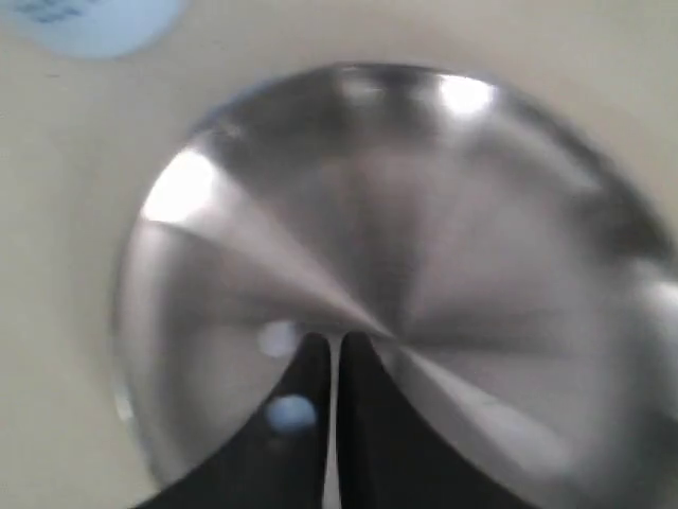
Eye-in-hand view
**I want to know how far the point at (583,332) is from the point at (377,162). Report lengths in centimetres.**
9.3 cm

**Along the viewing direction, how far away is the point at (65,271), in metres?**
0.206 m

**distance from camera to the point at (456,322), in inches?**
7.4 in

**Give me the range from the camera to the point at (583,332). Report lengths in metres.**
0.181 m

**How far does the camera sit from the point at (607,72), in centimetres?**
19.4 cm

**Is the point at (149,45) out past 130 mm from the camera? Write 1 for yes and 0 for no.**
1

